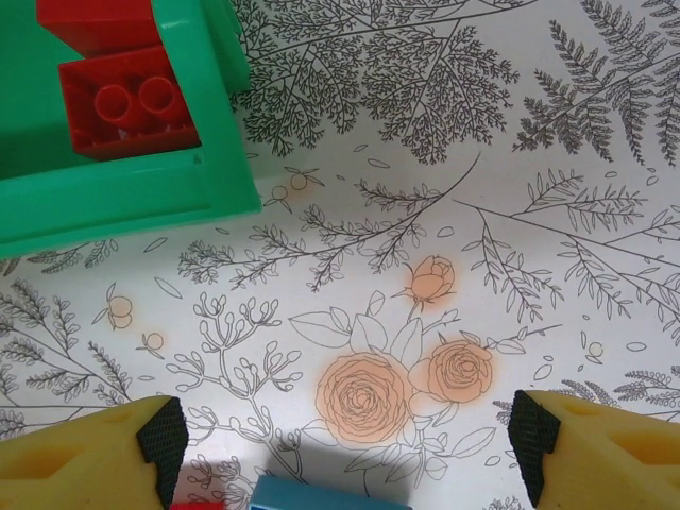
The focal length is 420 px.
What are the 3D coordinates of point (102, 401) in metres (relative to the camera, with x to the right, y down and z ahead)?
(-0.101, 0.061, 0.172)

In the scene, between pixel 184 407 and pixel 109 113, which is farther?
pixel 184 407

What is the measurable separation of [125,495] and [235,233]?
0.369 ft

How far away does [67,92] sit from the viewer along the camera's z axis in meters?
0.143

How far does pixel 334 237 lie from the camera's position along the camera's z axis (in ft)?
0.557

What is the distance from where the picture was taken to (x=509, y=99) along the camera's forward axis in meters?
0.168

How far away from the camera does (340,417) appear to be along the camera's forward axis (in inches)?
6.73

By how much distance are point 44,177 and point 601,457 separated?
0.508 feet

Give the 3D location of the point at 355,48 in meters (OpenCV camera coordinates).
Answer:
(0.005, -0.084, 0.168)

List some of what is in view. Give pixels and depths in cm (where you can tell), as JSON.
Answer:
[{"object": "blue lego", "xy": [329, 496]}, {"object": "green container", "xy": [128, 197], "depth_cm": 13.1}]

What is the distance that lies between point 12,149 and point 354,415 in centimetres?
17.7

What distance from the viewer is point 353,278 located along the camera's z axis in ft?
0.557

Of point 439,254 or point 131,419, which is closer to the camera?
point 131,419

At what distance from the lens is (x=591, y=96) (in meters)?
0.167

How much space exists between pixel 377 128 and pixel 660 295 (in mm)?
135

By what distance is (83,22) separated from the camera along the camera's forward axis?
0.445 ft

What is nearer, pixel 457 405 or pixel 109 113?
pixel 109 113

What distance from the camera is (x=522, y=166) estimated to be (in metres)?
0.168
